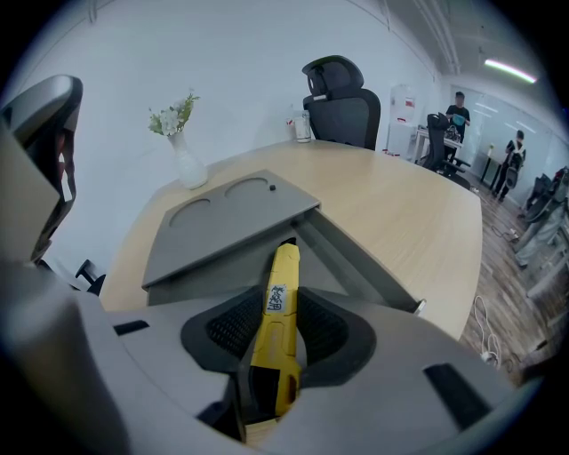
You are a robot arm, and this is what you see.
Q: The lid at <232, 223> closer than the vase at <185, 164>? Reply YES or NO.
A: YES.
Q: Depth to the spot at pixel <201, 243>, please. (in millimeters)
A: 139 millimeters.
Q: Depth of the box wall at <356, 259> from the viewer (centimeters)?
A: 13.1 centimeters.
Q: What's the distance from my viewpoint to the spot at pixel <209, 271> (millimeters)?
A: 161 millimeters.
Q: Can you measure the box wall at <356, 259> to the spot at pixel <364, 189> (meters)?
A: 0.192 meters.
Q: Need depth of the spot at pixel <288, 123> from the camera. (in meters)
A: 0.688 meters.
